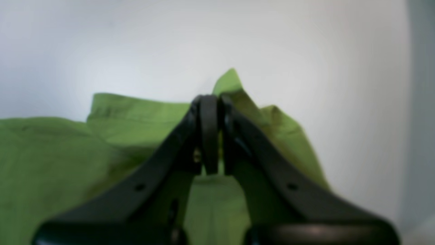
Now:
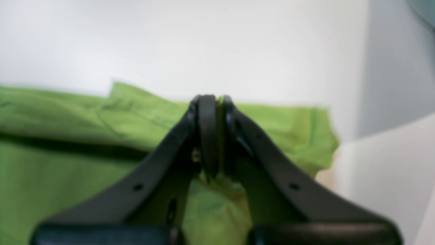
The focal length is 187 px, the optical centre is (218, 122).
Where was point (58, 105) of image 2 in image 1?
hidden
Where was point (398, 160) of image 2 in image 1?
out of view
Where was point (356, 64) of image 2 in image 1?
[395, 134]
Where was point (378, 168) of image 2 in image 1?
out of view
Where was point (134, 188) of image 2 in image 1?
on the gripper
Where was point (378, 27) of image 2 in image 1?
[424, 75]
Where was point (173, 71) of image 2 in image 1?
hidden
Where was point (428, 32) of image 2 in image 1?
out of view
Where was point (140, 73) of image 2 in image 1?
hidden
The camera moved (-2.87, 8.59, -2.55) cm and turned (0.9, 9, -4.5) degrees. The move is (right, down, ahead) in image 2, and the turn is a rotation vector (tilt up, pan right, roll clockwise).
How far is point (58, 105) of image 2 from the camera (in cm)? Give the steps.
Match in image 1: hidden, so can't triangulate
Estimated depth ≈ 14.2 cm
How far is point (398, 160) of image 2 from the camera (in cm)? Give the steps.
Match in image 1: out of view, so can't triangulate
Estimated depth ≈ 18.9 cm
